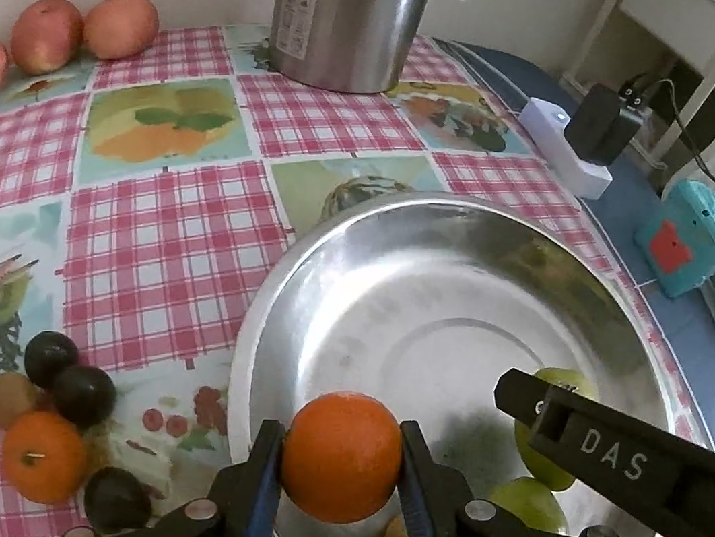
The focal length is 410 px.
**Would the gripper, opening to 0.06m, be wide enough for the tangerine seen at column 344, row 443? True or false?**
True.

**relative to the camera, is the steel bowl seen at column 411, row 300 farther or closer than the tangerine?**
farther

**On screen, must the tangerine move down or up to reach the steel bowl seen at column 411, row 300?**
up

